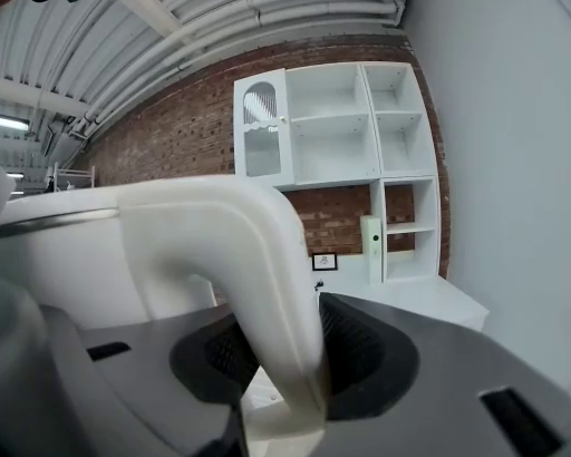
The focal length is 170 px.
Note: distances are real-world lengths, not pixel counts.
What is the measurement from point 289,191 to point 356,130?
588mm

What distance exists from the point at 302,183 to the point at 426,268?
2.750 feet

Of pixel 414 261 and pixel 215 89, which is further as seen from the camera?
pixel 215 89

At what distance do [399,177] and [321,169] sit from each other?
47.0cm

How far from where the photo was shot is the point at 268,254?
0.06 metres

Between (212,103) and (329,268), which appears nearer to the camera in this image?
(329,268)

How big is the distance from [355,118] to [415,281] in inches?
35.56

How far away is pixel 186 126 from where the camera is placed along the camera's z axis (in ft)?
4.21

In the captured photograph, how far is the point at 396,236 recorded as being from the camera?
99.9 cm

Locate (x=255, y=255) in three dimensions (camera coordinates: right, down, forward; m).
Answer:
(-0.010, 0.009, 0.057)

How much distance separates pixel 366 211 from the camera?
3.436 feet

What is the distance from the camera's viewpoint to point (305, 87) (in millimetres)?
866

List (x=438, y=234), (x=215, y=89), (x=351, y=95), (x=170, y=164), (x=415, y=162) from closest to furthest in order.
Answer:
(x=438, y=234) → (x=415, y=162) → (x=351, y=95) → (x=215, y=89) → (x=170, y=164)

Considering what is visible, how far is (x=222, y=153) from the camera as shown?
122.8cm

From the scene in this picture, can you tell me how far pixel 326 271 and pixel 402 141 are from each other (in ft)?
3.23

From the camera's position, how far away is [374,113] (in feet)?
2.20

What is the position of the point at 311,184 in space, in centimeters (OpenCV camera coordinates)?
(13.0, -22.0, 81.7)

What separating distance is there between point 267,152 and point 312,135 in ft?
1.16

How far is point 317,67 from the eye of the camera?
0.69m

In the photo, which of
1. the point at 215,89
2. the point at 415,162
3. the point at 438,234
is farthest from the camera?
the point at 215,89

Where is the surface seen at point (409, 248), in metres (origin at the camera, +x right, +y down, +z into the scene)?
(0.835, 0.145, 0.981)

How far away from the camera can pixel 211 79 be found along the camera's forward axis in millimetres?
1175

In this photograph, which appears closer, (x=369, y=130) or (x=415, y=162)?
(x=369, y=130)
